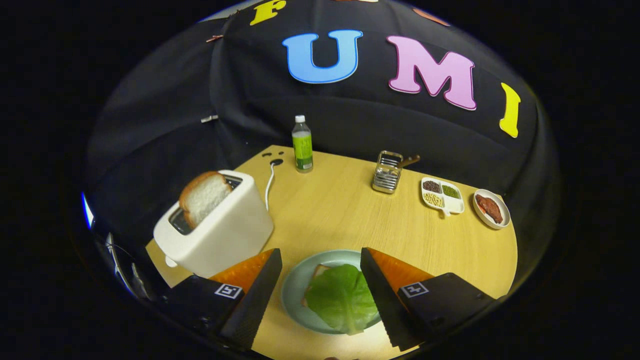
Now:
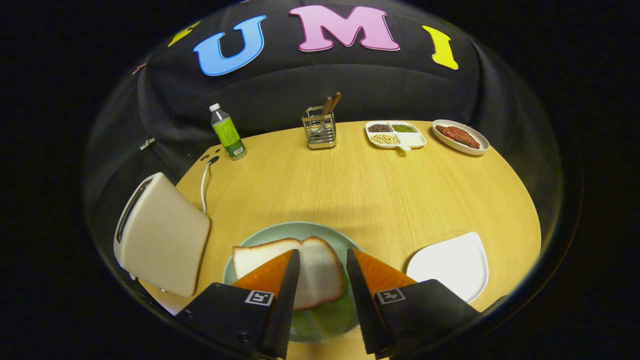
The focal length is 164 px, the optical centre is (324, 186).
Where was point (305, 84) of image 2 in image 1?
[384, 122]
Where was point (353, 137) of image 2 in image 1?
[409, 189]
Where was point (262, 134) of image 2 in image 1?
[327, 154]
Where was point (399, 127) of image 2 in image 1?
[447, 189]
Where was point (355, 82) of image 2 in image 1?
[427, 133]
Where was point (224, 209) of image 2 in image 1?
[286, 219]
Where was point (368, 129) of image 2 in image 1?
[423, 184]
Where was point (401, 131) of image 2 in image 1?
[448, 194]
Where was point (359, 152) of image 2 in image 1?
[411, 205]
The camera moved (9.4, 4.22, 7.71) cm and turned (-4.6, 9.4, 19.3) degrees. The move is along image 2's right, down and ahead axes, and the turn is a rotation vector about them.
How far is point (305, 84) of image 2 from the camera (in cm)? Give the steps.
Same point in image 1: (384, 122)
Lens distortion: too large to triangulate
Depth by eye ~ 46.7 cm
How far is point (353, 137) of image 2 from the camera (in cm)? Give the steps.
Same point in image 1: (409, 189)
Lens distortion: too large to triangulate
Depth by eye ~ 45.4 cm
